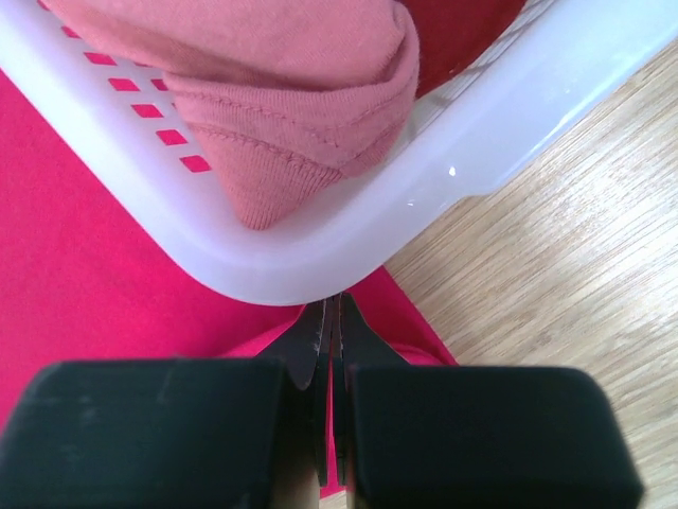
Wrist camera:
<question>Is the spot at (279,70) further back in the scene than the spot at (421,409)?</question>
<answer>Yes</answer>
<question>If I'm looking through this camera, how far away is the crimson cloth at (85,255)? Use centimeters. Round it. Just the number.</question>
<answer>25</answer>
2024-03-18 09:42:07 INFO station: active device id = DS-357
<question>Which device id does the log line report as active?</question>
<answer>The log line gives the active device id as DS-357.</answer>
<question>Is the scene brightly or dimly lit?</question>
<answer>The scene is brightly lit, with a pale glare on the wood surface at the right.</answer>
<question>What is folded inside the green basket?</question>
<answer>The basket is white; it holds folded cloth.</answer>
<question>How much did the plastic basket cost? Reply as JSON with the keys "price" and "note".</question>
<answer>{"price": null, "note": "The photo doesn't show what the basket cost."}</answer>
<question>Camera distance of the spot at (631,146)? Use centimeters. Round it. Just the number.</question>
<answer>16</answer>
